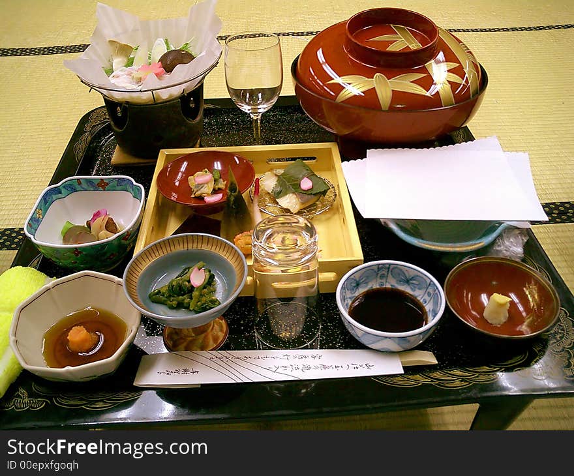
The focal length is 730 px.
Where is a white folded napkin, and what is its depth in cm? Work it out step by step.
Location: (446, 183)
Edge pixels: (346, 181), (534, 187)
Size in pixels = sqrt((534 - 346)^2 + (187 - 181)^2) = 188 px
Physical size: about 17.2 cm
Depth = focal length * physical size / size in pixels = 730 * 17.2 / 188 = 66.8 cm
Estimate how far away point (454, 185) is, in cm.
66.4
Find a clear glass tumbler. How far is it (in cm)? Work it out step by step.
Location: (286, 282)
Edge pixels: (284, 214), (289, 347)
Size in pixels = sqrt((289 - 284)^2 + (347 - 214)^2) = 133 px
Physical size: about 11.1 cm
Depth = focal length * physical size / size in pixels = 730 * 11.1 / 133 = 60.9 cm
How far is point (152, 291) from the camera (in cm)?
57.0
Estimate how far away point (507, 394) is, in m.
0.544
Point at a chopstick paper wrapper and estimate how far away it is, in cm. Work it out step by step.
Location: (269, 365)
Edge pixels: (139, 370), (434, 360)
Size in pixels = sqrt((434 - 139)^2 + (370 - 360)^2) = 295 px
Physical size: about 22.7 cm
Depth = focal length * physical size / size in pixels = 730 * 22.7 / 295 = 56.2 cm
